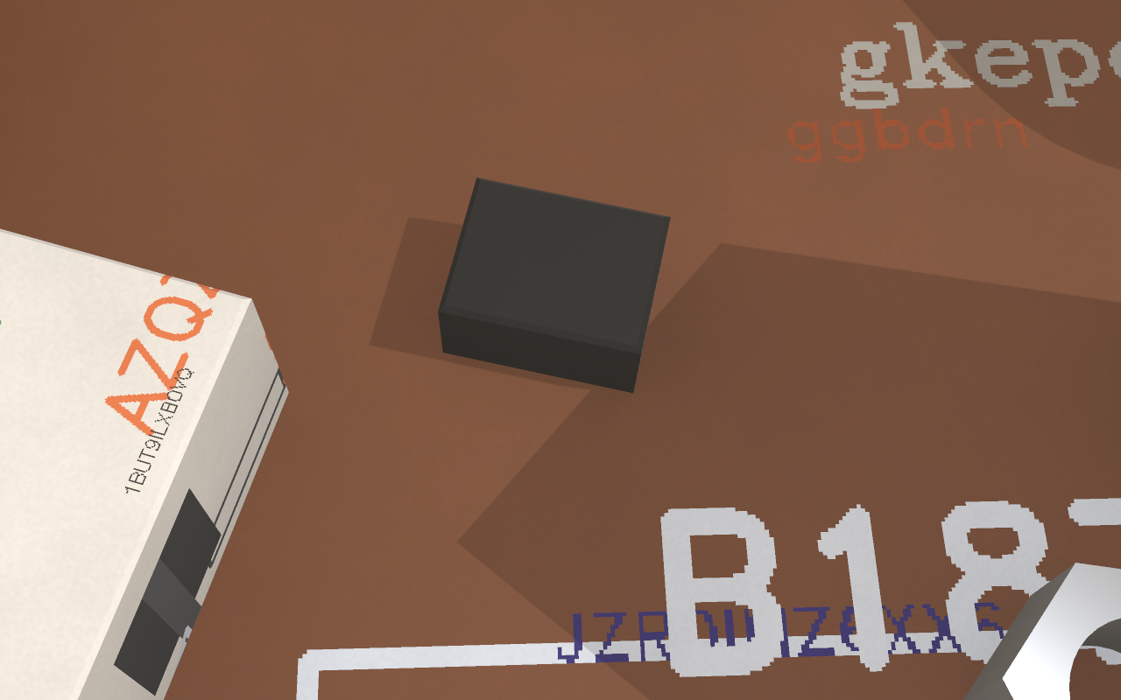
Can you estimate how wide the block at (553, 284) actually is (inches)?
1.3
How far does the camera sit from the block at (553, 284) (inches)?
8.9
